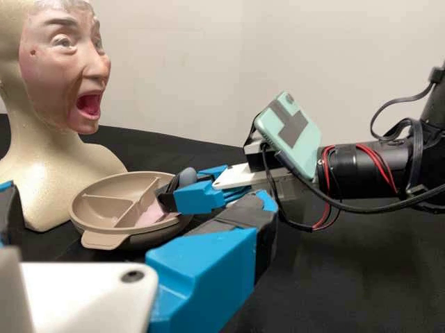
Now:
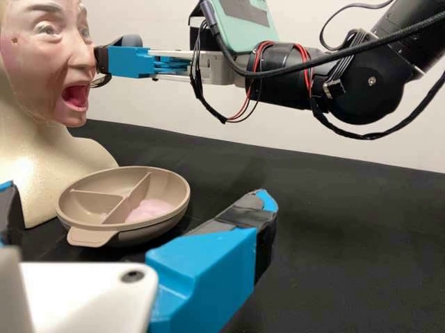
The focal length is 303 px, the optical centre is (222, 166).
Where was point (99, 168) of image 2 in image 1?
[109, 173]
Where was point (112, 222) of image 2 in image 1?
[123, 226]
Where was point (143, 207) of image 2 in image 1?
[152, 211]
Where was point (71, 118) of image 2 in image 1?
[84, 126]
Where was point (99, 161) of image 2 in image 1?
[109, 167]
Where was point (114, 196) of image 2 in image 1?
[124, 201]
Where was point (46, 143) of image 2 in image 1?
[60, 150]
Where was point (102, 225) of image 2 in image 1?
[114, 229]
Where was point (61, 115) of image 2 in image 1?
[75, 123]
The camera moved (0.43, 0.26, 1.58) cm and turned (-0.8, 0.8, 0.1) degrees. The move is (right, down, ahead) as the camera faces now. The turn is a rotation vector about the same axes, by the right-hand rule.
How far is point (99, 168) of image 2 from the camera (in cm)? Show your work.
Same point in image 1: (109, 173)
Lens distortion: small
Without the rotation = (109, 173) rotated by (0.8, -0.8, -0.1) degrees = (104, 169)
Shift in x = 104 - 99 = 5 px, too small to triangulate
Depth by eye ≈ 61.2 cm
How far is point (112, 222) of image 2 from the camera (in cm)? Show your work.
Same point in image 1: (123, 226)
Lens distortion: small
Without the rotation = (123, 226) rotated by (0.8, -0.8, -0.1) degrees = (119, 222)
Shift in x = 119 - 112 = 7 px, too small to triangulate
Depth by eye ≈ 45.0 cm
